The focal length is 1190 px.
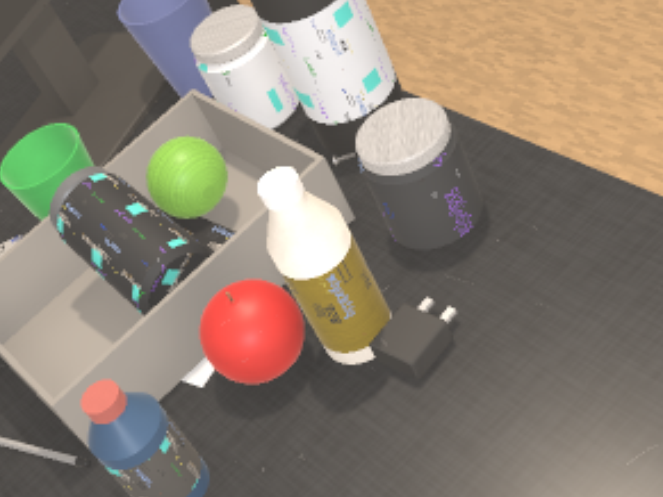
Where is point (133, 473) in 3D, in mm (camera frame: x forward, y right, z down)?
(843, -142, 161)

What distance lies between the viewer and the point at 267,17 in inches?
39.29

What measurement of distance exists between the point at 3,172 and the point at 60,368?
0.201m

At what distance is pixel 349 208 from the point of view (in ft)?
3.380

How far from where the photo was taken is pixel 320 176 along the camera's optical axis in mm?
993

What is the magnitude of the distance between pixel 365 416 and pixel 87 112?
561 millimetres

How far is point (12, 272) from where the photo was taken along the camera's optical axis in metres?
1.067

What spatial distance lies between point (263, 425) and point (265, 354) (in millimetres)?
60

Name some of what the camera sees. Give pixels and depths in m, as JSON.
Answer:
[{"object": "jar", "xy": [124, 235], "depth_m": 0.964}, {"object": "bottle", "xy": [144, 450], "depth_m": 0.833}]

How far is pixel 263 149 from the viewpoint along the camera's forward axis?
1.076 metres

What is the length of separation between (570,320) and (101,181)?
40.5 cm

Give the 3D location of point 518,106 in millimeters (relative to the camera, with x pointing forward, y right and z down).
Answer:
(2416, 366, -280)

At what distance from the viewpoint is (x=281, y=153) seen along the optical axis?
1047mm

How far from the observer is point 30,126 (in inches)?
51.60

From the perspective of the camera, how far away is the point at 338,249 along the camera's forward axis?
33.54 inches
